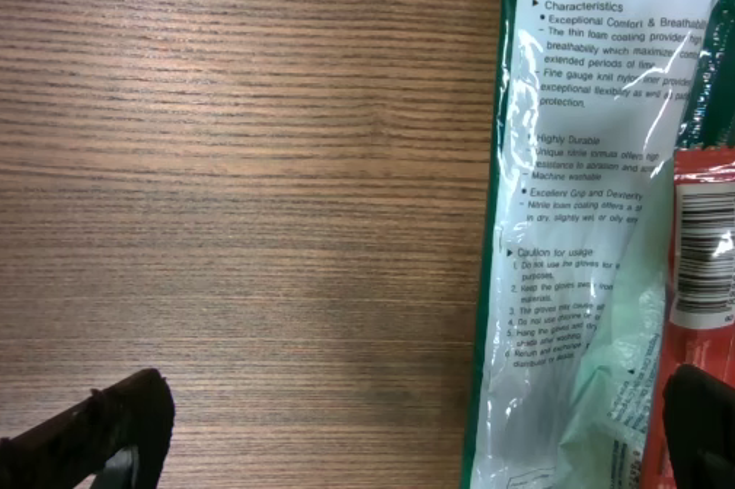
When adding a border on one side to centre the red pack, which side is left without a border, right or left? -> Left
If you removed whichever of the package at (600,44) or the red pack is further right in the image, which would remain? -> The package
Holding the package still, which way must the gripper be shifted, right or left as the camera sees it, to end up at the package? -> Right
